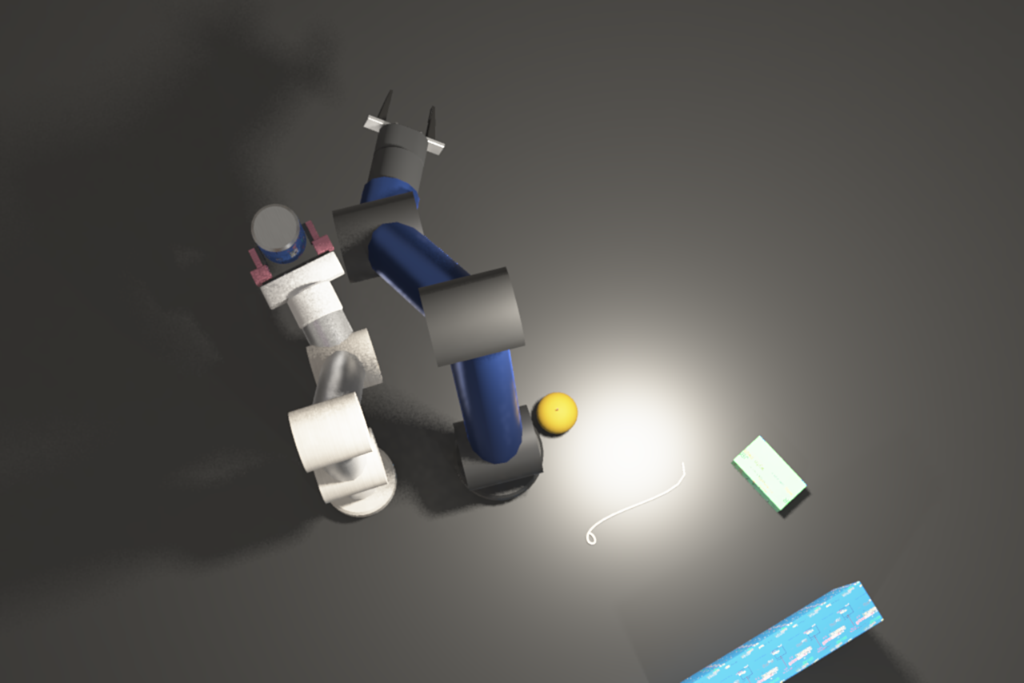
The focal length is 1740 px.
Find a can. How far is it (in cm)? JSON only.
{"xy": [278, 233], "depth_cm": 236.1}
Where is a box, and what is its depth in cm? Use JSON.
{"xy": [768, 473], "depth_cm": 247.1}
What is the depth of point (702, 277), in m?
2.564
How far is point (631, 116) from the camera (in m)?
2.613
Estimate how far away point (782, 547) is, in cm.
248.7
